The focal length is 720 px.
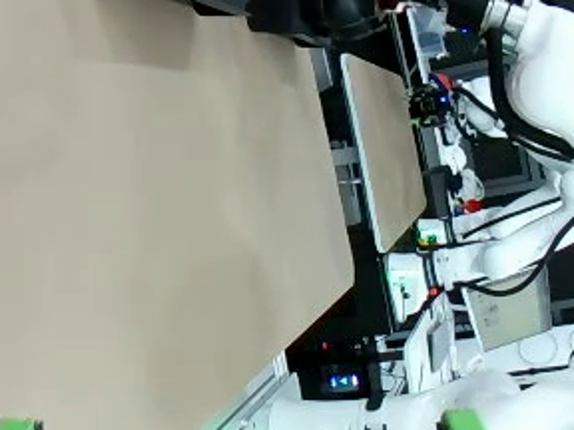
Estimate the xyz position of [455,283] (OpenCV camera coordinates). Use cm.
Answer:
(54.1, 21.8, 226.8)

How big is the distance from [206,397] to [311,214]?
1.562 ft

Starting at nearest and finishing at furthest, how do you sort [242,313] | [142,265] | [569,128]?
[142,265], [242,313], [569,128]

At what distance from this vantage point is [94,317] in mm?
503

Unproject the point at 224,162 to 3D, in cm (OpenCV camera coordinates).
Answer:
(-6.8, -5.8, 78.4)

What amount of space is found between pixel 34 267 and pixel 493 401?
70.6cm

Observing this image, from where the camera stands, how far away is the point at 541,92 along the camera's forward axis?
2.807 ft

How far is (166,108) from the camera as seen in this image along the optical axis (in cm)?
67.4

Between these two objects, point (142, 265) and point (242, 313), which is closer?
point (142, 265)

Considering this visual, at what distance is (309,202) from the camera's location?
1070 mm

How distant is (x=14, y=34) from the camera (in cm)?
46.9

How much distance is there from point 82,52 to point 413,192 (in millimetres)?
2421

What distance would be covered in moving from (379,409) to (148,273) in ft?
1.89

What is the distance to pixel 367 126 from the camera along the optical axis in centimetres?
222.8

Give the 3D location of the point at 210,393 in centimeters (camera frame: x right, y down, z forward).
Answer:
(-7.0, 16.6, 65.5)

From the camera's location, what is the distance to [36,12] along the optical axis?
49.6 cm

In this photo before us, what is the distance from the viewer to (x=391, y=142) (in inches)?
102.01

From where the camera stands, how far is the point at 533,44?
89.8 cm

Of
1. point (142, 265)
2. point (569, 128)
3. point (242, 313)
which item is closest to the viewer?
point (142, 265)

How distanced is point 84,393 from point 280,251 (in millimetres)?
454

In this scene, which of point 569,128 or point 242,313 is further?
point 569,128

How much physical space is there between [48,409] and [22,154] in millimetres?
169
